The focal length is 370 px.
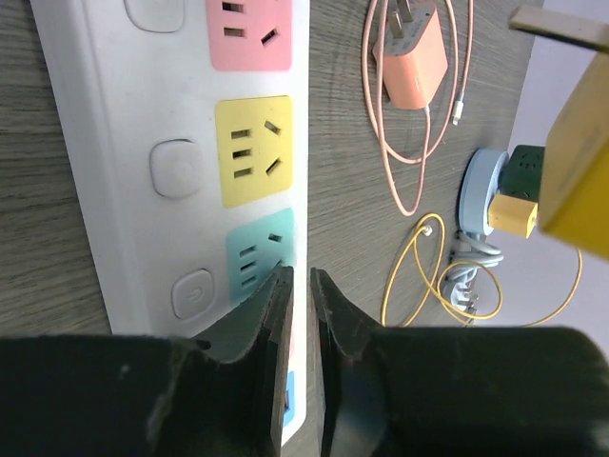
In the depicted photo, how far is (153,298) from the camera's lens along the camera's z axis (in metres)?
0.11

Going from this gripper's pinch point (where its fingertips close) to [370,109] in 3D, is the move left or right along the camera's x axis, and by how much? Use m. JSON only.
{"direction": "right", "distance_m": 0.043}

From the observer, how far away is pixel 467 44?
0.32m

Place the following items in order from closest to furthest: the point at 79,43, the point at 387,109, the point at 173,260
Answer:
the point at 79,43
the point at 173,260
the point at 387,109

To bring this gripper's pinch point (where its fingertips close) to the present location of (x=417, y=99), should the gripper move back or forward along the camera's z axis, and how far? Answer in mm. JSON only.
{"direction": "forward", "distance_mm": 79}

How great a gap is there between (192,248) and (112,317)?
38 mm

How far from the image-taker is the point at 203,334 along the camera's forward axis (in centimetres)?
8.1

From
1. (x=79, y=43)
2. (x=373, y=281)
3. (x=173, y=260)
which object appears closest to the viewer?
(x=79, y=43)

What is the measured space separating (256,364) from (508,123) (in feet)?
1.86

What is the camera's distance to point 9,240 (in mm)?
103

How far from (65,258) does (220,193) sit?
2.05 inches

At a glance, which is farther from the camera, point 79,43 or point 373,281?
point 373,281

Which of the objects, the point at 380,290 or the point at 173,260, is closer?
the point at 173,260

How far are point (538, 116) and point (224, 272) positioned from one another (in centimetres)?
60.4

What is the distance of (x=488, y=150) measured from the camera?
16.59 inches

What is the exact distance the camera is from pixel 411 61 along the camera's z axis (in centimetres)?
20.7

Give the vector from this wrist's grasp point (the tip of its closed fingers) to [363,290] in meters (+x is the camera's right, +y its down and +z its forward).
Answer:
(0.049, 0.029, 0.142)

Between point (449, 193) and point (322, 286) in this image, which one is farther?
point (449, 193)

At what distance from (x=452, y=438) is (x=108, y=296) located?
0.12 meters

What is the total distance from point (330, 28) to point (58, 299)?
0.540ft

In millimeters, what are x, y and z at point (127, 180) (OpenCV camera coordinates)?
(-45, -13, 95)

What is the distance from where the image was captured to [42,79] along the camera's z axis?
0.324 feet

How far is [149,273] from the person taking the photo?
0.350ft

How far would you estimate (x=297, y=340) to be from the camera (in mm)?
174

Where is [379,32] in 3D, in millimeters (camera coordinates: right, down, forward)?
(39, -105, 197)

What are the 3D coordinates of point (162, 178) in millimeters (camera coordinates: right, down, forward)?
(-39, -14, 101)

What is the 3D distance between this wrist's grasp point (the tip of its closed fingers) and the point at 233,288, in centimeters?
2.7
